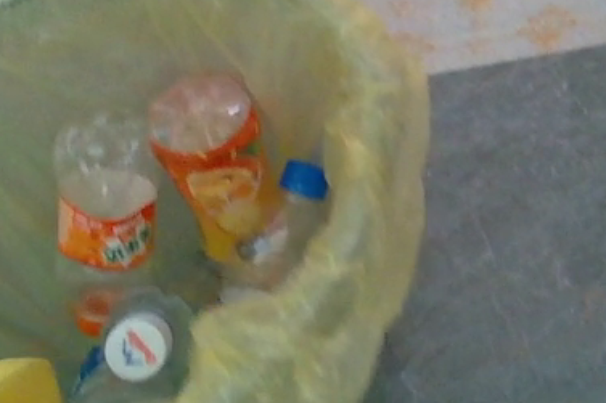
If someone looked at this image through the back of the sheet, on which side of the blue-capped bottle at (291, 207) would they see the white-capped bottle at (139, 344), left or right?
right

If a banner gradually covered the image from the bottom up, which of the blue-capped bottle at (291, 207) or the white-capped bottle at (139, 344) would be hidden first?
the white-capped bottle

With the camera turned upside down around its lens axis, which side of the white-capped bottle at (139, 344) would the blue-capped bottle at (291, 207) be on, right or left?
left

